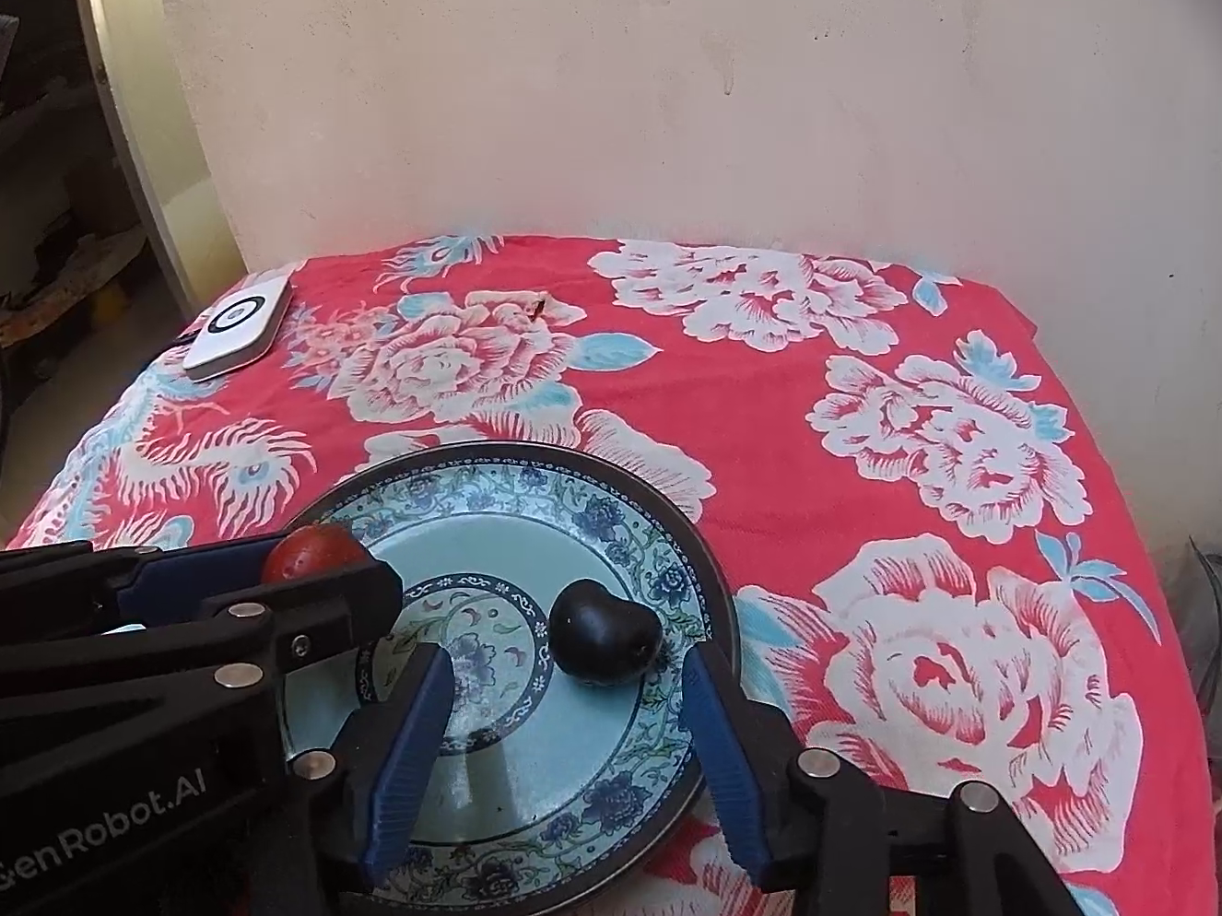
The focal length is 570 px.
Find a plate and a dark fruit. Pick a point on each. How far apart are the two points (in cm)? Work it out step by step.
Plate: pixel (524, 458), depth ≈ 18.4 cm
Dark fruit: pixel (603, 633), depth ≈ 12.8 cm
Offset in the image plane ≈ 5.0 cm
Depth offset = 18.4 − 12.8 = 5.6 cm
Total distance = √(offset in the image plane² + depth offset²) = √(5.0² + 5.6²) = 7.5 cm
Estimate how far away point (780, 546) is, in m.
0.166
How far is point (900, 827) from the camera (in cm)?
6.0
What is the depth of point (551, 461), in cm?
18.2
